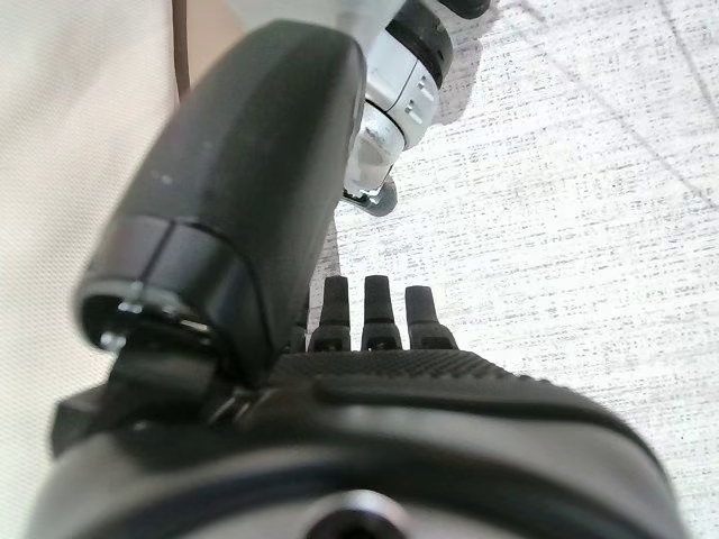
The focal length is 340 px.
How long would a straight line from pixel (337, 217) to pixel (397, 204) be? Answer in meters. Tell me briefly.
Roughly 0.102 m in a straight line.
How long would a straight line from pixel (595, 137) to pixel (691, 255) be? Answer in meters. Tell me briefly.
Roughly 0.228 m in a straight line.
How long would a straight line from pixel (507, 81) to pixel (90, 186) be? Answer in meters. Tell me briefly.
Roughly 0.579 m in a straight line.
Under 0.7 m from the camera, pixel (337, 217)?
yes
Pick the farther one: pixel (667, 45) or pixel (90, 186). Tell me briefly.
That's pixel (667, 45).
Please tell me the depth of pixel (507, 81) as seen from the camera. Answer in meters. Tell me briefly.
The depth is 0.525 m.
